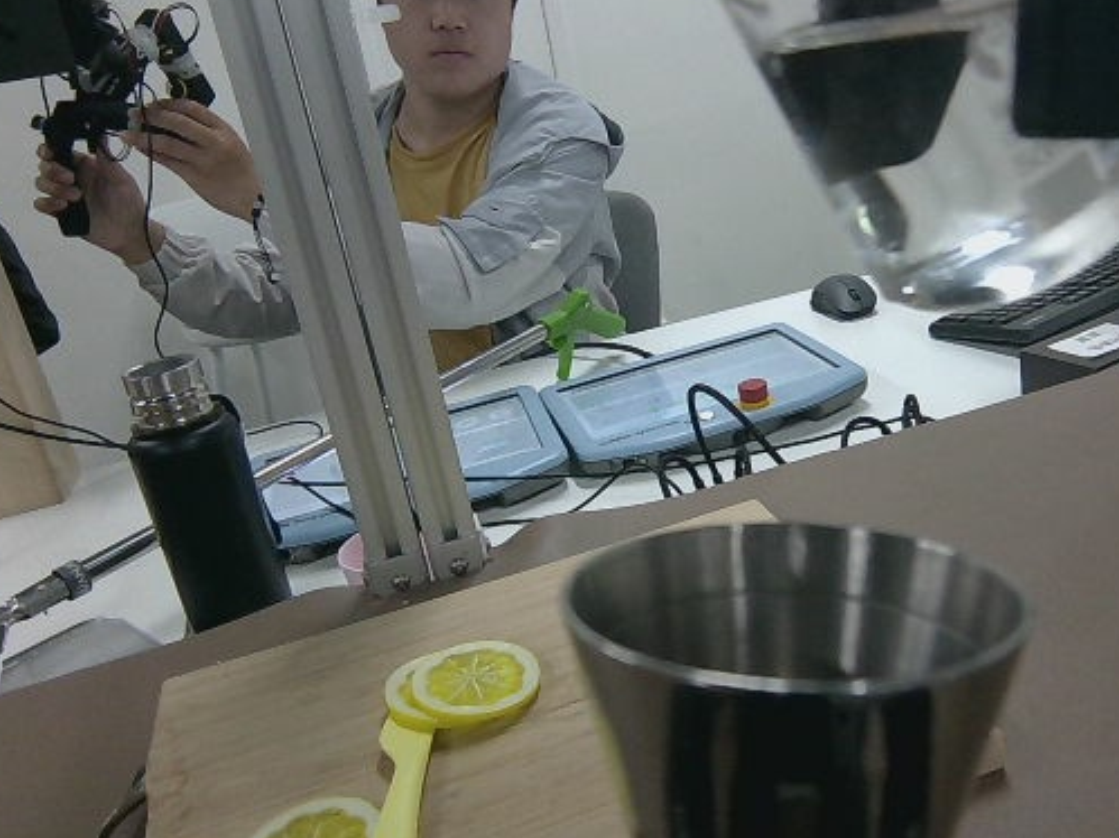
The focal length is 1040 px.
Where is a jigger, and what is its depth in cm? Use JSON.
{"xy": [765, 756], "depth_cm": 16.4}
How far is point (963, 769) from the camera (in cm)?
19.1
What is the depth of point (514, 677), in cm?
46.8
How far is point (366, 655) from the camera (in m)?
0.52
